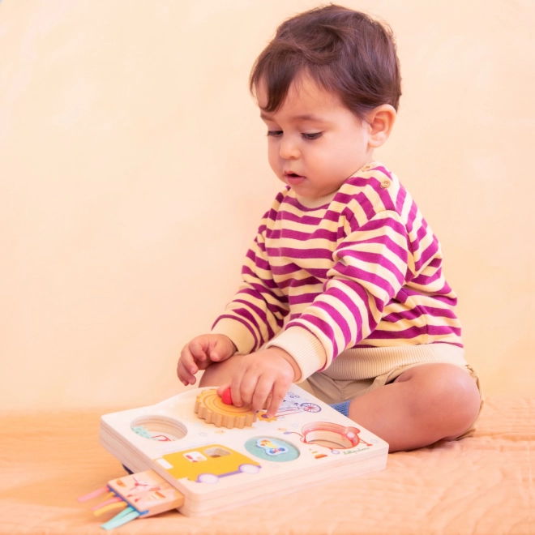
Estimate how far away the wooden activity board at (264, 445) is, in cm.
119.0
